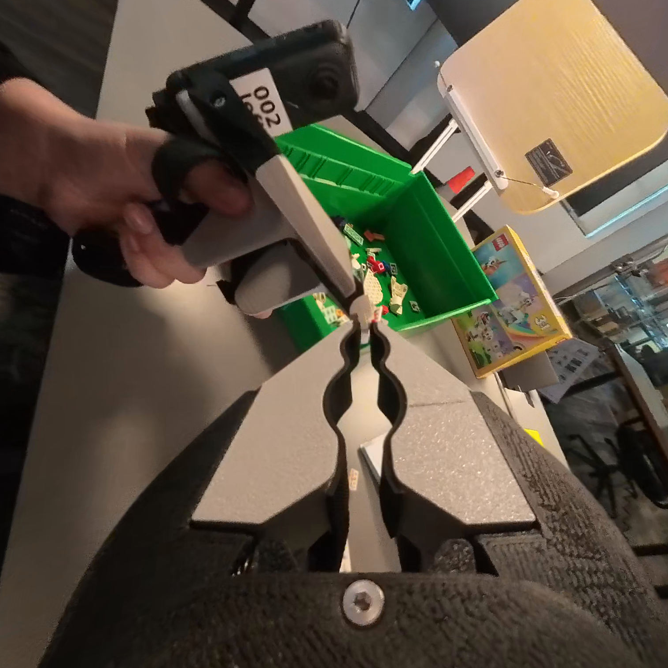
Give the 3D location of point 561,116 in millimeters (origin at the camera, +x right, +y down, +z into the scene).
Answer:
(351, -331, 535)

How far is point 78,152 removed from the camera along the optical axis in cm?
18.7

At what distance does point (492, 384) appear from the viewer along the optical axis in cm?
57.2

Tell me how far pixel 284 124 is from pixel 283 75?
2.7 centimetres

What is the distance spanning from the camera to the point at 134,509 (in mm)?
68

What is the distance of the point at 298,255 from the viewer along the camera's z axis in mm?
196

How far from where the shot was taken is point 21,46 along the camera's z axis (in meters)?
1.284

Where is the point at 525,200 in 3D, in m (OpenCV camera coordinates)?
(0.303, -0.207, 0.544)

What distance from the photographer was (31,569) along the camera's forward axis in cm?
16.6

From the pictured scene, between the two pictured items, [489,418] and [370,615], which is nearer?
[370,615]

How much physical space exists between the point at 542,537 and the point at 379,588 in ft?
0.101

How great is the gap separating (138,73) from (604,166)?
0.592 m

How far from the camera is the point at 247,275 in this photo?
201mm

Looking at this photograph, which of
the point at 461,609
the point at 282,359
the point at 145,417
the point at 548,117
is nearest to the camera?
the point at 461,609

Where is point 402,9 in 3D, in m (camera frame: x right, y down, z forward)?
(0.460, -2.089, 2.417)

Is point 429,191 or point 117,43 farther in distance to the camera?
point 429,191

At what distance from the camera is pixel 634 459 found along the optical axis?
2.225 meters

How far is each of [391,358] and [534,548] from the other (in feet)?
0.203

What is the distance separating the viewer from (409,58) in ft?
8.511

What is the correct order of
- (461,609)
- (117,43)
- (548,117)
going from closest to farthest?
(461,609) < (117,43) < (548,117)

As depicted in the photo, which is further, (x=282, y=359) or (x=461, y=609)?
(x=282, y=359)

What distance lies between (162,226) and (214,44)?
0.476 m

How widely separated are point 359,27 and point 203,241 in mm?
3024
